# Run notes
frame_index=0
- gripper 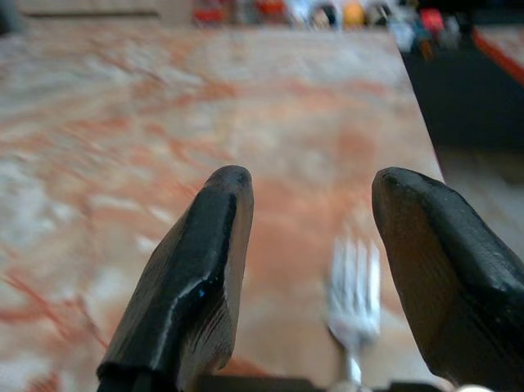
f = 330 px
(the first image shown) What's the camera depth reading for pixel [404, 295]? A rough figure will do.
84 millimetres

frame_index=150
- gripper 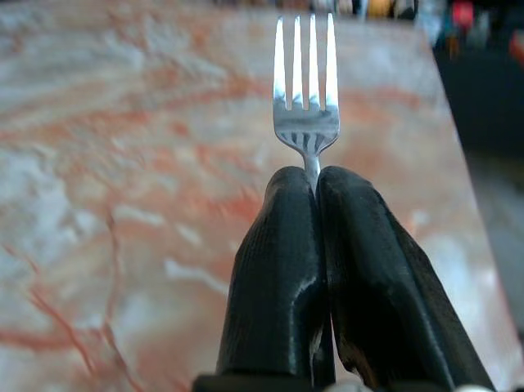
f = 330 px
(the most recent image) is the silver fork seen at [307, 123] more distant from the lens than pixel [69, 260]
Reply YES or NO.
NO

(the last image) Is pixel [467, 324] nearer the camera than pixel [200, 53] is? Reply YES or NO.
YES

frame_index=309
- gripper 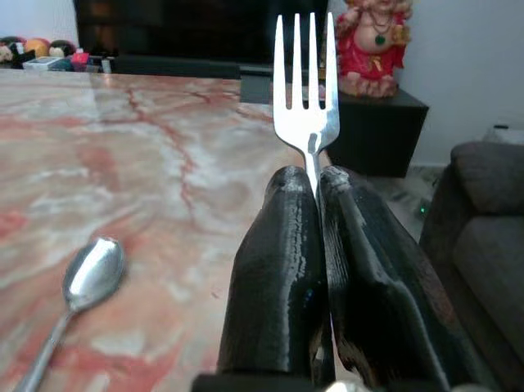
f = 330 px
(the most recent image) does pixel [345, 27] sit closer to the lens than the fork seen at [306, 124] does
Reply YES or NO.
NO

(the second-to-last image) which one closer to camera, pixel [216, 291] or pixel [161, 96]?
pixel [216, 291]

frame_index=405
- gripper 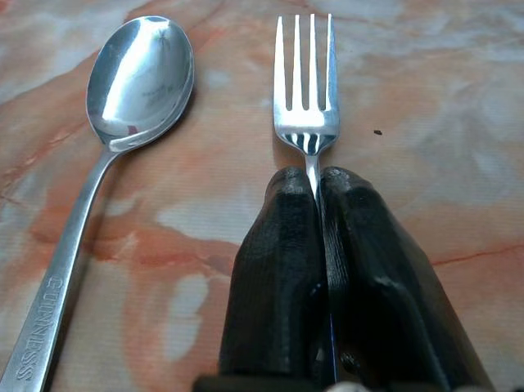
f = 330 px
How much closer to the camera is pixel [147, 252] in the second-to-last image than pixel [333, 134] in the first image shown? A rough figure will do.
60 millimetres

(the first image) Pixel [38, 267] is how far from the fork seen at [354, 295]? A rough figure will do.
180 millimetres

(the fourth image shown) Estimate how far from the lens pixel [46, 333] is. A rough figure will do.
86 millimetres

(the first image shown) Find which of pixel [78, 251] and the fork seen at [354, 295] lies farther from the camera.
pixel [78, 251]

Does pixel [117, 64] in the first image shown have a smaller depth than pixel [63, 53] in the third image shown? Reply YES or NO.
YES

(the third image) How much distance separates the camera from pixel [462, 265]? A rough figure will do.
908 millimetres

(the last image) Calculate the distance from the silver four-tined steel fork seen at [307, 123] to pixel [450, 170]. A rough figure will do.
52 millimetres

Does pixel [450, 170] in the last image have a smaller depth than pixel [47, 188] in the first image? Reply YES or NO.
YES

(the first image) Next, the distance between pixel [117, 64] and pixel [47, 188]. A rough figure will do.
411 millimetres

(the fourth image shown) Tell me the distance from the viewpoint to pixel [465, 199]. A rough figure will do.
106 millimetres

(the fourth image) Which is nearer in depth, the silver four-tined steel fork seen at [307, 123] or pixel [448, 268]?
pixel [448, 268]

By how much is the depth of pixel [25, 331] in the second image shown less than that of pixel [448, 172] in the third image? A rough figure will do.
840 millimetres

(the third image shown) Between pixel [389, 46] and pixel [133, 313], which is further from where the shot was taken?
pixel [389, 46]

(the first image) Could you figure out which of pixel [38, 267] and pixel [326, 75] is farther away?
pixel [326, 75]

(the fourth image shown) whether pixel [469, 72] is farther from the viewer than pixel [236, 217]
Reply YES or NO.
YES

